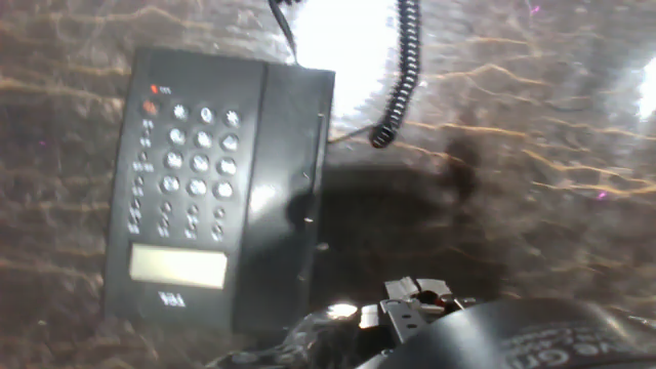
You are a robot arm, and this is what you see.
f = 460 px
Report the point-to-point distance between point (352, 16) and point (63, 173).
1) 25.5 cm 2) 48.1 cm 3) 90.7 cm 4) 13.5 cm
1) 25.5 cm
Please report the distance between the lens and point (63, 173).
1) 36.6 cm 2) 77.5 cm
1) 36.6 cm
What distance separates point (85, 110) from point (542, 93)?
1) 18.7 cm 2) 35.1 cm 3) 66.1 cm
2) 35.1 cm
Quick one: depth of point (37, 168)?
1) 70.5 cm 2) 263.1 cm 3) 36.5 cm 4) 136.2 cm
3) 36.5 cm
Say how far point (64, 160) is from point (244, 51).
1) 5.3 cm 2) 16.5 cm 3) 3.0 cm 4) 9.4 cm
2) 16.5 cm
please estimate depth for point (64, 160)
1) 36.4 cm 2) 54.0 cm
1) 36.4 cm
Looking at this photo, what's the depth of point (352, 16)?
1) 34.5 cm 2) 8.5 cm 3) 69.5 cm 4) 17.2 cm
1) 34.5 cm
